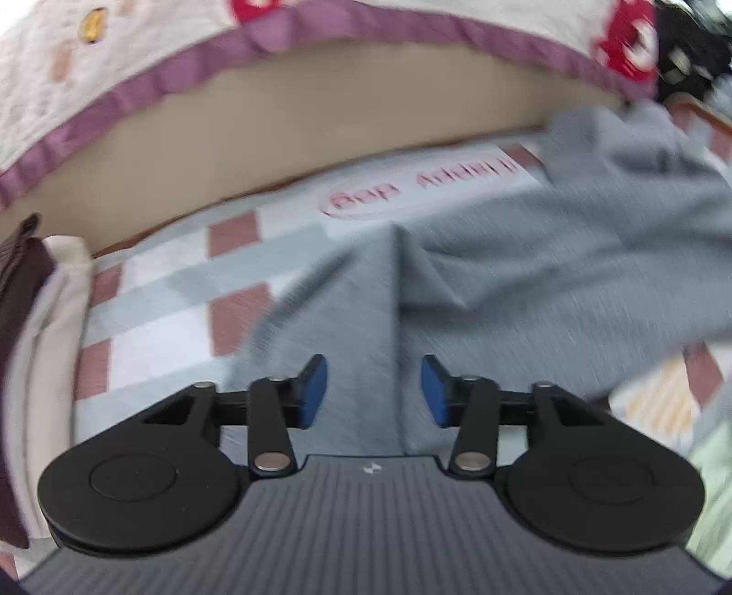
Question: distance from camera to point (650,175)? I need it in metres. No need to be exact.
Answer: Approximately 0.26 metres.

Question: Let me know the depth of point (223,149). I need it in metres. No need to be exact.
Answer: Approximately 0.38 metres.

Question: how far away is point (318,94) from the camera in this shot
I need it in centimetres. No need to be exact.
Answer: Approximately 37 centimetres.

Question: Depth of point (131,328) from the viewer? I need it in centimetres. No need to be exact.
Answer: Approximately 30 centimetres.

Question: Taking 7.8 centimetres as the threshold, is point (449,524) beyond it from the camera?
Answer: No.

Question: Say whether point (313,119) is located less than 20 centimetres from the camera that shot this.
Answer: No.

